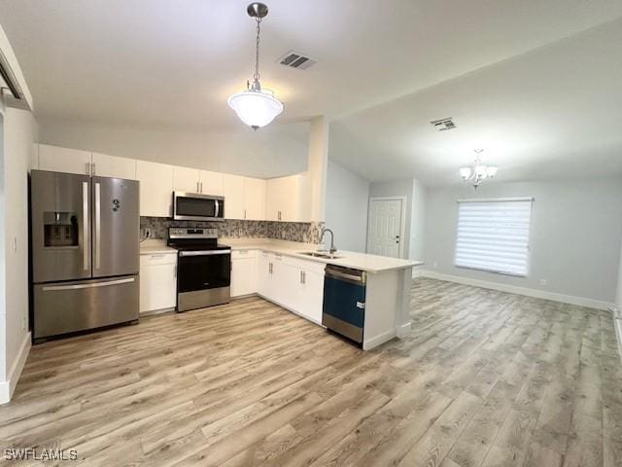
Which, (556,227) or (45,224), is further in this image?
(556,227)

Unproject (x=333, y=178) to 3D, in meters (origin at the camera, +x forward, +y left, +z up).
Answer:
(6.60, -0.55, 1.32)

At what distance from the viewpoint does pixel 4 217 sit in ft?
6.21

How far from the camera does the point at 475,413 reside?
2010 millimetres

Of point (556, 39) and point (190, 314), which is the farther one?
point (190, 314)

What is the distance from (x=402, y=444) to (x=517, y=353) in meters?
2.15

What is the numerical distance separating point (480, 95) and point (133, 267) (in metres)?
4.61

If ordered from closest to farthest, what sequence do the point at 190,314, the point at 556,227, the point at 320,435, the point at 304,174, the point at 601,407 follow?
the point at 320,435 < the point at 601,407 < the point at 190,314 < the point at 304,174 < the point at 556,227

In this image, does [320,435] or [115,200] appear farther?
[115,200]

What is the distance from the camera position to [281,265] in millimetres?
4129

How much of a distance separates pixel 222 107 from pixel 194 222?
1902 mm

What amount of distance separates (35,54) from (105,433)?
8.72 feet

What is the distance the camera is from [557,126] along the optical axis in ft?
12.1

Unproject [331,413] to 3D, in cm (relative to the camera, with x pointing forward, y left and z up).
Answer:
(194, -15, -127)

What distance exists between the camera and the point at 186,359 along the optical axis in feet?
8.42

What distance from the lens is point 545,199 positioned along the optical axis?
5.37 metres

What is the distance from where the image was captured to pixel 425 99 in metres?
3.54

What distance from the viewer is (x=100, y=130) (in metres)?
3.72

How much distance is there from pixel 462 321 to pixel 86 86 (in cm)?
518

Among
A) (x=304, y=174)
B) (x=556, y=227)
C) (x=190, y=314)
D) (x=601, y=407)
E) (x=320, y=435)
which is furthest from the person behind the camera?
(x=556, y=227)

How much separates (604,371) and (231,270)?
4481 mm

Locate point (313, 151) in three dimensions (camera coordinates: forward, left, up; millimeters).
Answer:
(4289, -38, 1285)

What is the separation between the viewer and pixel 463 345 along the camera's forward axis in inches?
123
